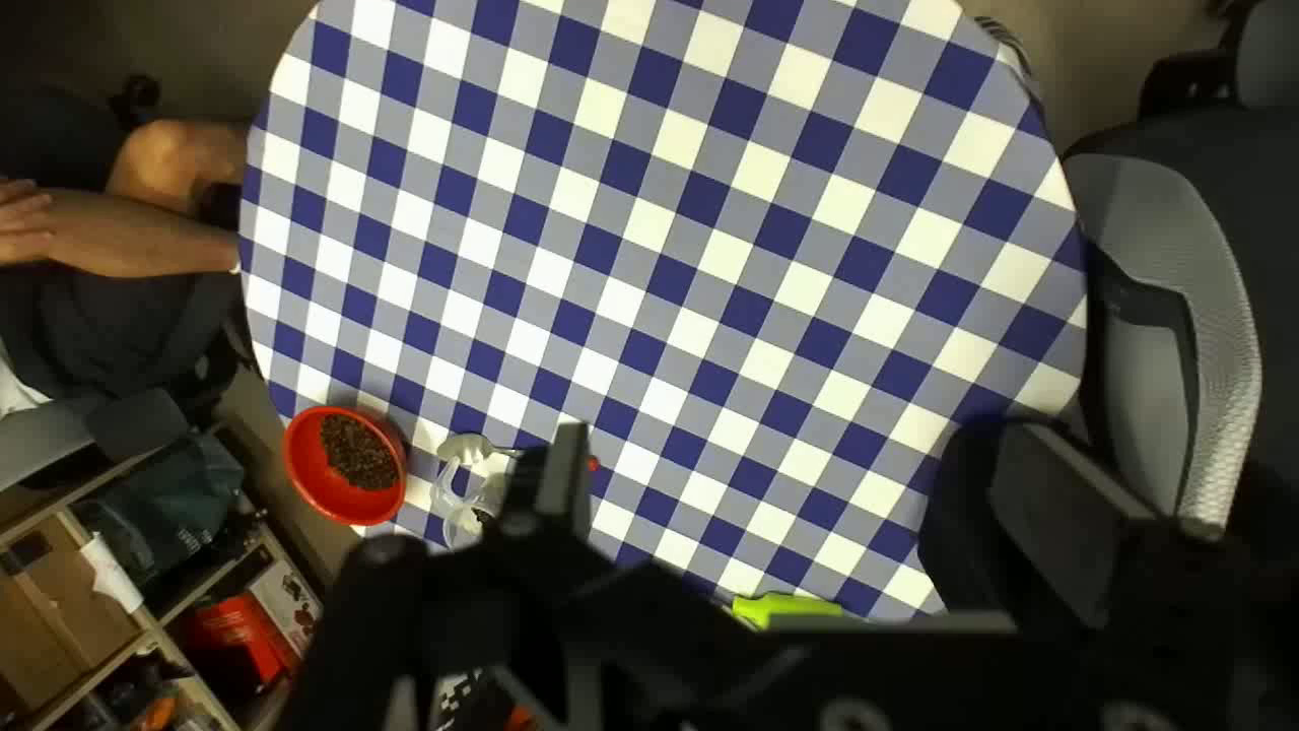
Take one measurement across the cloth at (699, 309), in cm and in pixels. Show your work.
True size ≈ 90.9 cm
Opposite edges: (249, 309), (1084, 309)
Apparent size = 1084 − 249 = 835 px
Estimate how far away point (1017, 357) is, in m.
0.682
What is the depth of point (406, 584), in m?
0.100
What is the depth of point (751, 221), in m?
0.702
